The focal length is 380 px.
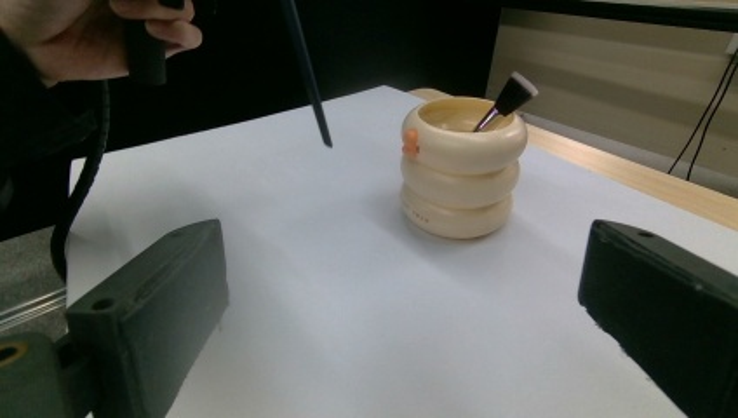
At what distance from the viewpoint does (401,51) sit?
1.350 metres

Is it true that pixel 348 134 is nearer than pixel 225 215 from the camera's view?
No

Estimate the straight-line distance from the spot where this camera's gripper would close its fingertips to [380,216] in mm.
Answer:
252

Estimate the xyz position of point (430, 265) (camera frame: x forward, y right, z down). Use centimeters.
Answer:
(30.7, 5.0, 4.7)

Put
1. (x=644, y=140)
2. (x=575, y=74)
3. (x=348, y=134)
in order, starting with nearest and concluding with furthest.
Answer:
(x=348, y=134) < (x=644, y=140) < (x=575, y=74)

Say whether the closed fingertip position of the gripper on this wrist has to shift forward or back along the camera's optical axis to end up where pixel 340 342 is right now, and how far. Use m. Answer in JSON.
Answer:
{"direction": "forward", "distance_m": 0.139}

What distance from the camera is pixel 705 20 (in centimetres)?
82.0

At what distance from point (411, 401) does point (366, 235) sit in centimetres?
15.3

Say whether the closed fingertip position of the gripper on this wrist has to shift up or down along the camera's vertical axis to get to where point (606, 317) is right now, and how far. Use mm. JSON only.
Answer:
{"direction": "down", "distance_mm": 18}

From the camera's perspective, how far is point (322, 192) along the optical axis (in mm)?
402

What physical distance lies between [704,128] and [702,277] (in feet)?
4.908

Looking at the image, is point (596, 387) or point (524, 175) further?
point (524, 175)

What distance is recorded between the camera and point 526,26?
151.4cm

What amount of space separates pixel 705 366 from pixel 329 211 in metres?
0.326

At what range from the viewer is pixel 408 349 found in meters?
0.245

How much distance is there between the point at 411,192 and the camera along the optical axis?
334 millimetres

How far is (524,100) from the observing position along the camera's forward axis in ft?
0.970

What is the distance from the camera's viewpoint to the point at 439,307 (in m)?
0.271

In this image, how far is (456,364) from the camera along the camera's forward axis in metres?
0.235

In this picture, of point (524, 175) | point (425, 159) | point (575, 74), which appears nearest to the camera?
point (425, 159)

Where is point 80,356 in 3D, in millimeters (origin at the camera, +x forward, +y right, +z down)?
(54, -42, 21)

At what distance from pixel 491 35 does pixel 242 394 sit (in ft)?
4.745

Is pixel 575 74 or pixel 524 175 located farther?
pixel 575 74

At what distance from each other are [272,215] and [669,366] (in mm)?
339

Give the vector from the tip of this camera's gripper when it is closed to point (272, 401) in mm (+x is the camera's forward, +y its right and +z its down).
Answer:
(108, -65, 107)

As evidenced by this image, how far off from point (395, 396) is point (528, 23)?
1661 millimetres

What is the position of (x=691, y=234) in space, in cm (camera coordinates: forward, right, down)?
(32.4, 27.9, 2.3)
